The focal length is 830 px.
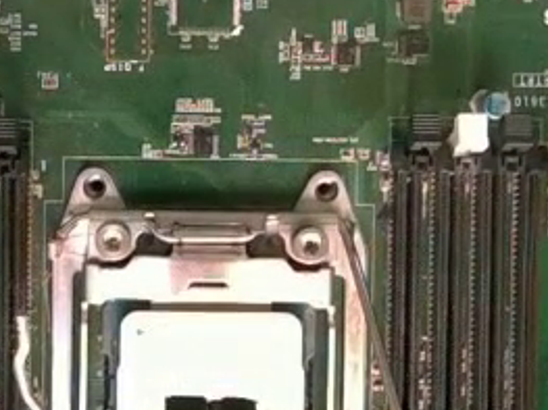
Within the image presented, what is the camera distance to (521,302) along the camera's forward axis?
0.21 meters

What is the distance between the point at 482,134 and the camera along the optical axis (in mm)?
189

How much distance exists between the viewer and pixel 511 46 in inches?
8.13

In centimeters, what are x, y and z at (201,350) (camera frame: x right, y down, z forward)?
(-1.7, 3.4, 19.7)

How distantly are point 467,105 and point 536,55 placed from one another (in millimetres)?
21

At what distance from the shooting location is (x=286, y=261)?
0.20m

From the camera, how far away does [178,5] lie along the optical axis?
196 millimetres

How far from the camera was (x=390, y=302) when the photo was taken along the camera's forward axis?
8.20 inches

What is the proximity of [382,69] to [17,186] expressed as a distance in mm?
92

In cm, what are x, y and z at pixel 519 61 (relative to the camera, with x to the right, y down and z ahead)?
(5.9, -3.5, 20.7)

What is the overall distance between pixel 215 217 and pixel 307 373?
0.04 m

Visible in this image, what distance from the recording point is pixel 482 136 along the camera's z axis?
0.620 feet

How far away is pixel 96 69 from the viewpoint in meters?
0.20

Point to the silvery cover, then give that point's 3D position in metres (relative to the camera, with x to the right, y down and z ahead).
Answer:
(223, 279), at (-0.012, 0.017, 0.197)
